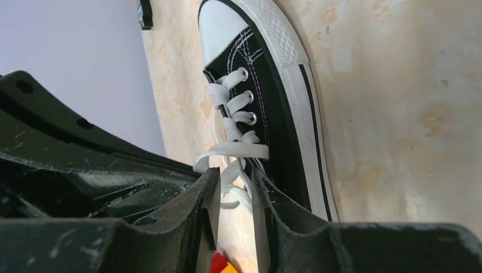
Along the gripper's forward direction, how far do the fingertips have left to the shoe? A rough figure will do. approximately 6 cm
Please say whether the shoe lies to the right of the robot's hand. yes
